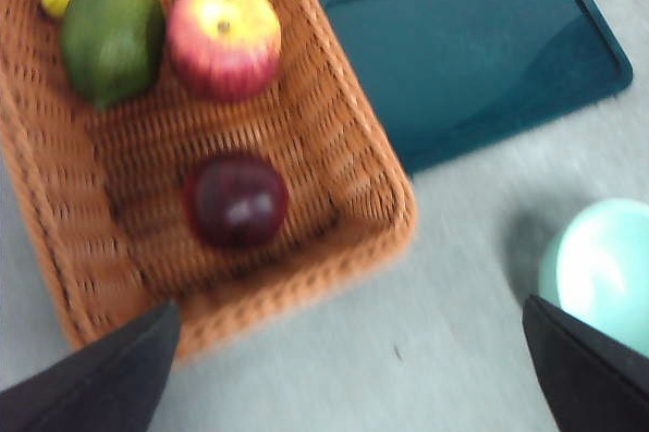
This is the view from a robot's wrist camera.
To list the dark maroon plum after the green fruit at pixel <111, 38> when naming things across the image from one edge to the other, which edge, right or left, do you begin at?
left

In the camera image, is it false that the dark maroon plum isn't on the green fruit at pixel <111, 38>'s right?
yes

Turn the image upside down: which of the dark maroon plum or the red-yellow apple would now appear lower?
the red-yellow apple

If someone slid the red-yellow apple farther out on the gripper's same side, would it move left or right as seen by the camera?
left

For someone being photographed and looking back at this camera, is the red-yellow apple on their right or left?
right

